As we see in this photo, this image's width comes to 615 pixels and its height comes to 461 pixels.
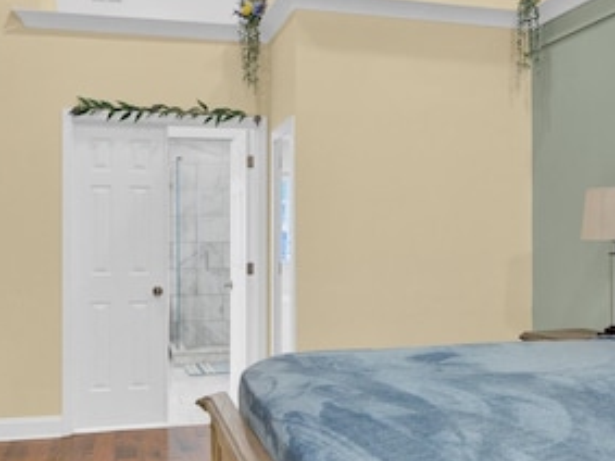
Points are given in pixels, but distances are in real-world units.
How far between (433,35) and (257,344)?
2.33m

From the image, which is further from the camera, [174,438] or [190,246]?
[190,246]

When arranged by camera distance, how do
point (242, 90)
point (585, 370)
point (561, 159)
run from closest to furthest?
point (585, 370) → point (561, 159) → point (242, 90)

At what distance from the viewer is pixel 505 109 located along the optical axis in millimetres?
4413

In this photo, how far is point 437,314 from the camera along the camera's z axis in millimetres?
4309

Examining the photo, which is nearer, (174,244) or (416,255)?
(416,255)

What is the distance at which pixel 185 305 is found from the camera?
760 centimetres

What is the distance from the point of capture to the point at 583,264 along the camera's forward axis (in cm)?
388

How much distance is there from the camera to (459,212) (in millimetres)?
4345

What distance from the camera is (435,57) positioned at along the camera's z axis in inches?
170

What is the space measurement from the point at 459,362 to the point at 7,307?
326 cm

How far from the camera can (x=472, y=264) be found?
4.35 m

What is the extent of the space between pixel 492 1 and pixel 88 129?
9.52ft

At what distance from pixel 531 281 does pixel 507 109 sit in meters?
1.11

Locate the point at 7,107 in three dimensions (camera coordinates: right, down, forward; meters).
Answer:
(-1.88, -0.76, 4.49)

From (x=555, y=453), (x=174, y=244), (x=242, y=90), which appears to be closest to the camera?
(x=555, y=453)

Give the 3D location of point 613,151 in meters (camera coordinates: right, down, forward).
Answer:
(1.64, -0.42, 3.64)

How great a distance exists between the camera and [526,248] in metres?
4.40

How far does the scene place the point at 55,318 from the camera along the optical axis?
4.51 m

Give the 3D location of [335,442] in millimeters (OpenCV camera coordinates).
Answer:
(60, 440, 1409)

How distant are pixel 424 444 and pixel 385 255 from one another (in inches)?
116

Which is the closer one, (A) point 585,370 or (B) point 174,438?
(A) point 585,370

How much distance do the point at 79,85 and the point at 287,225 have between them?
5.38 feet
